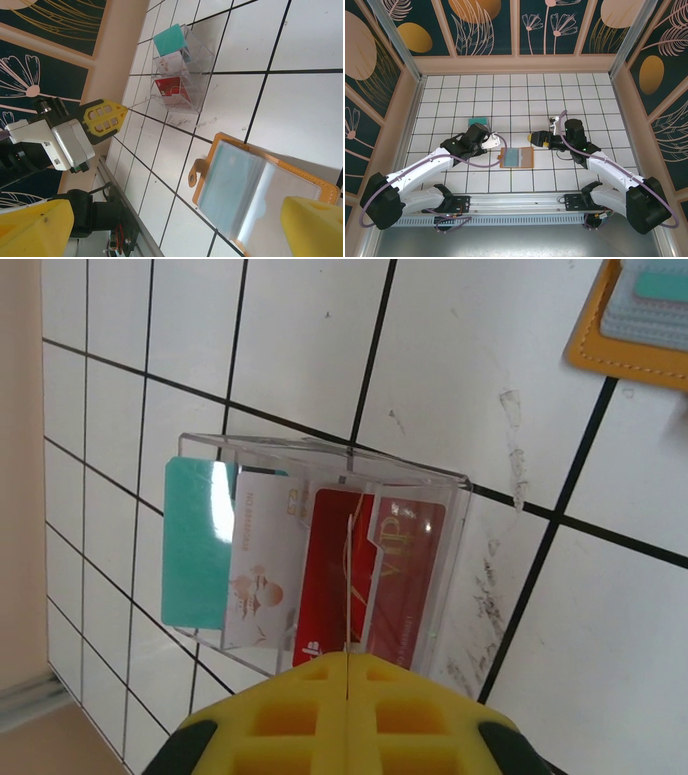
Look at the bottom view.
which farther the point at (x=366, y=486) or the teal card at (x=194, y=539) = The teal card at (x=194, y=539)
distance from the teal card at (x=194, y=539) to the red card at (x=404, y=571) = 10.0cm
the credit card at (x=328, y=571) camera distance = 18.0cm
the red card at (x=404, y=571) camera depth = 17.7cm
